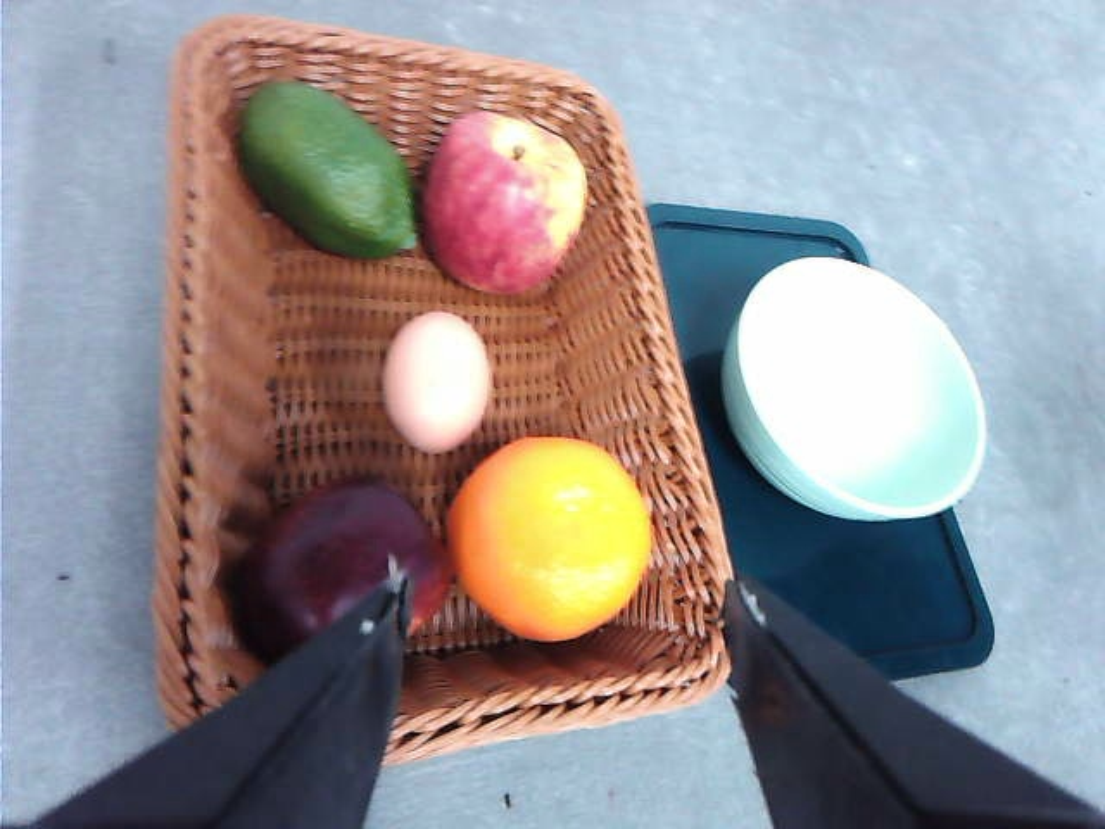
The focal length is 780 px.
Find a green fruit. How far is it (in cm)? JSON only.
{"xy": [325, 170], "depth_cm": 31.9}
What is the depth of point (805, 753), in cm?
9.5
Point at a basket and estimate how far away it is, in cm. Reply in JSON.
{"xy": [216, 346], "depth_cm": 27.8}
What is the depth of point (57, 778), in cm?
25.9
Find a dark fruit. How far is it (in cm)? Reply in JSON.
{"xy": [332, 560], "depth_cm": 24.9}
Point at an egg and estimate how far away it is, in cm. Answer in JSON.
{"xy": [435, 382], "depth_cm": 31.0}
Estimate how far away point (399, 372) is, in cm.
31.4
